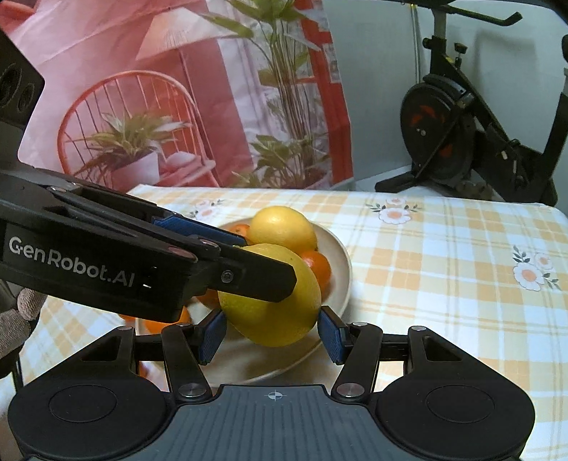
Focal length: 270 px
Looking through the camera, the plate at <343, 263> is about 0.215 meters away.
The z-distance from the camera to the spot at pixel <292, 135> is 0.828 meters.
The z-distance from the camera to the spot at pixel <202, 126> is 0.689 meters.
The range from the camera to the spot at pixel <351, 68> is 1.083 meters.
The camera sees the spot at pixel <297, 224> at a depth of 0.232 meters.
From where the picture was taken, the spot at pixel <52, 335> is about 0.237 meters away.
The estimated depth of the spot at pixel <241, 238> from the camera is 0.162 meters.
